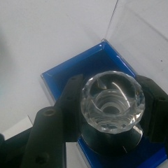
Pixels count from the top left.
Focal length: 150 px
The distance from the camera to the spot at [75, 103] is 8 cm.
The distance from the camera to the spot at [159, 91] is 8 cm.
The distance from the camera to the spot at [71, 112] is 8 cm.
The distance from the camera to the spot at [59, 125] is 6 cm.
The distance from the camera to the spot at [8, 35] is 23 cm.
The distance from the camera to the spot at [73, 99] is 8 cm.
